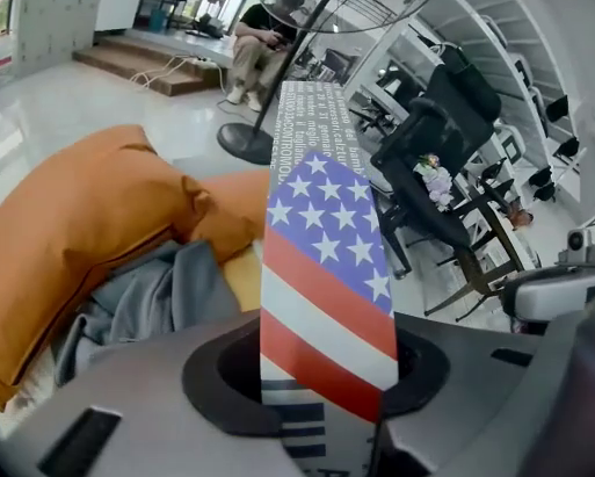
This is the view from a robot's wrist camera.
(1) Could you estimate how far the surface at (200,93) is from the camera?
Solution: ~108.2cm.
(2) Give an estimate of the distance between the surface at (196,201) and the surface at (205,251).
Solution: ~7.9cm.
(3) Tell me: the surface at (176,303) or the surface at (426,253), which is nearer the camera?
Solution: The surface at (176,303).
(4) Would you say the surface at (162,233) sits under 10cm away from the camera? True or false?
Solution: False.
